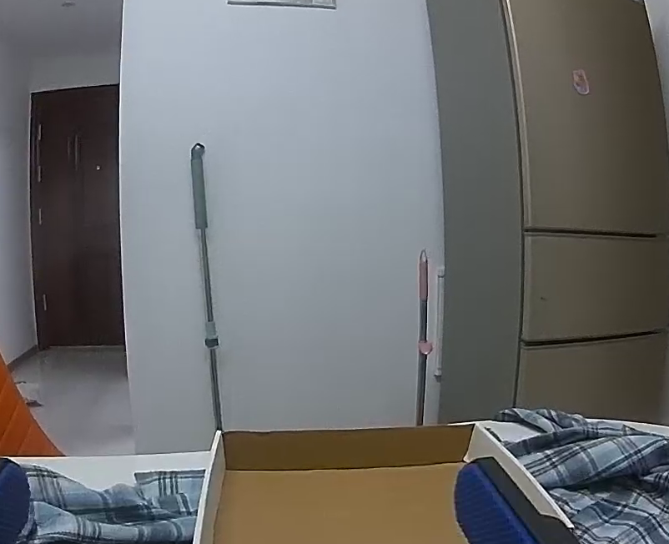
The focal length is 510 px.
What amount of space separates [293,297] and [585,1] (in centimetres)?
117.2

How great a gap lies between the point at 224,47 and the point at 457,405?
1.25m

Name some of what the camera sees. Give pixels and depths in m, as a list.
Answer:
- fridge (569, 166): 1.087 m
- empty cardboard box (327, 516): 0.362 m

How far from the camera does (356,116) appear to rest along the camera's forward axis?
4.863 feet

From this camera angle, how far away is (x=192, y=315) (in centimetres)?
141.1

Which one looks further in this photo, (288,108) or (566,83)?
(288,108)

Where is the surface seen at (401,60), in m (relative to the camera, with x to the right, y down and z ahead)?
(0.228, -0.657, 1.502)

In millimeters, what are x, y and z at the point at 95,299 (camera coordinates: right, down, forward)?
(-1874, 205, 3727)

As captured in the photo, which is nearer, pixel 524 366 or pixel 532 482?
pixel 532 482

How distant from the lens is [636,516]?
13.27 inches

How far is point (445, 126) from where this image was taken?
4.850 ft

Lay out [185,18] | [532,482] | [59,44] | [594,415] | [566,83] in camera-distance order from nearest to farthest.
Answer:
[532,482]
[566,83]
[594,415]
[185,18]
[59,44]

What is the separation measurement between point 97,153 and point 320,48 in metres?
2.87

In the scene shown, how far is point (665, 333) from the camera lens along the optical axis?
3.964ft

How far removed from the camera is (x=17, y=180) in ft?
11.03

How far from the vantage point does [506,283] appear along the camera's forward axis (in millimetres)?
1183

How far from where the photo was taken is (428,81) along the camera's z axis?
1.52 meters

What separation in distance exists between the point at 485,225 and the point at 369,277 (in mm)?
397
